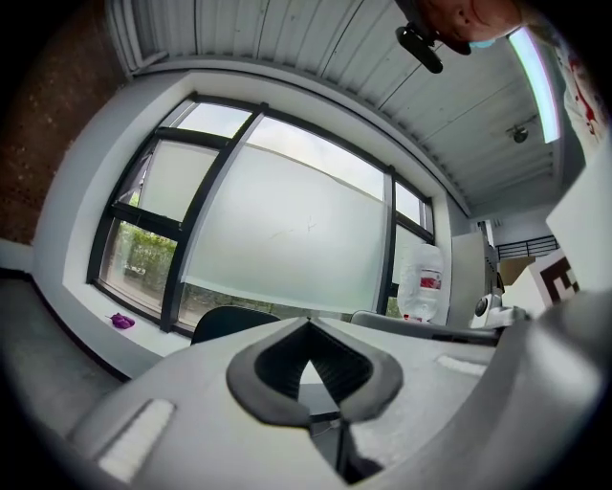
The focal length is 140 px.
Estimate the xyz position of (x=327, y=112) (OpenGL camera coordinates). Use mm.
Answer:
(191, 1286, -1079)

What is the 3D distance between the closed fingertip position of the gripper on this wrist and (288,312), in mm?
980

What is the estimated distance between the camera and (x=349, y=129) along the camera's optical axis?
1206mm

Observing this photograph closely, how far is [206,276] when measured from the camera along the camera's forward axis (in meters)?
0.844

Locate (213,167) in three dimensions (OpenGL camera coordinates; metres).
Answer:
(-0.682, 0.580, -0.864)

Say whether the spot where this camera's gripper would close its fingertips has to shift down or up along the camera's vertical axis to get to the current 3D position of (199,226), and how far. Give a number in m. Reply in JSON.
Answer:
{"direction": "up", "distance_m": 0.192}

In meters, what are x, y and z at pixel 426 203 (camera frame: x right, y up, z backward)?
(1.758, 0.645, -1.746)

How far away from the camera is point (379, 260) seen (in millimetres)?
1286

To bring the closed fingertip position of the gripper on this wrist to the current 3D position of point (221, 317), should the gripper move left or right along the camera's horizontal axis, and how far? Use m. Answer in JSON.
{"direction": "left", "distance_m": 0.378}

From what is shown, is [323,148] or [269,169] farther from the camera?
[323,148]

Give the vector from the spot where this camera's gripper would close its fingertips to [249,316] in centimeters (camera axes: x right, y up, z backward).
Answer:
(-26.4, -25.3, -46.3)

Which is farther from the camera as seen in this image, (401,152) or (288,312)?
(401,152)

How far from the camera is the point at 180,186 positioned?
33.69 inches

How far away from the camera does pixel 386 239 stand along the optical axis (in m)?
1.290

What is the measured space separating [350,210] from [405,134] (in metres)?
1.139

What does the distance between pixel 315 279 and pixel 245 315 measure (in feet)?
1.966

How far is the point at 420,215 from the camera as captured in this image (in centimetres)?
170.0

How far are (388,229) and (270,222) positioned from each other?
3.620 ft

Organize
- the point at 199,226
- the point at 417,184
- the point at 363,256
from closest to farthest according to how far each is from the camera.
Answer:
the point at 199,226, the point at 363,256, the point at 417,184

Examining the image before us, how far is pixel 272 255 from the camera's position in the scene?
1.002m

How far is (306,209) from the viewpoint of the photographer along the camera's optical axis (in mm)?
1133

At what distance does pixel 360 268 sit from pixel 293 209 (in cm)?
75.3

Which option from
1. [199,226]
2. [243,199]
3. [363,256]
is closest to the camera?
[199,226]

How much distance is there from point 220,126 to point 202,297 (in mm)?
1486

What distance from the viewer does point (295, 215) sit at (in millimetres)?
1097

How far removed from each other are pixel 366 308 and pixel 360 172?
1366 millimetres

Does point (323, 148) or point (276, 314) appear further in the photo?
point (323, 148)
